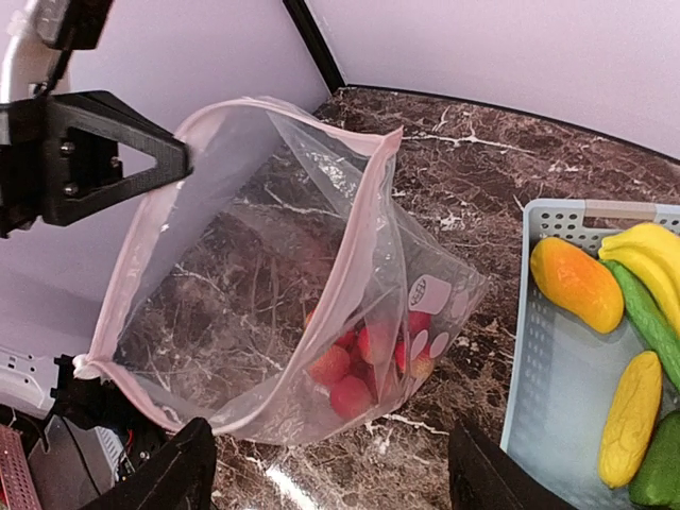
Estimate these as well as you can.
From where the picture was taken, point column 538, row 30 is about 15 inches away.
Point column 102, row 15 has a depth from the camera of 5 inches.
Point column 599, row 318 has a depth from the camera of 11 inches.
The distance between the lens and point column 578, row 45 is 14 inches.
The distance between the lens and point column 443, row 181 is 19 inches.
Relative to the camera, point column 224, row 305 sits at a depth of 20 inches.
Along the camera's viewing axis, point column 77, row 471 is 18 inches out.
In the real scene, point column 77, row 471 and point column 538, row 30 are separated by 40 inches, point to point.
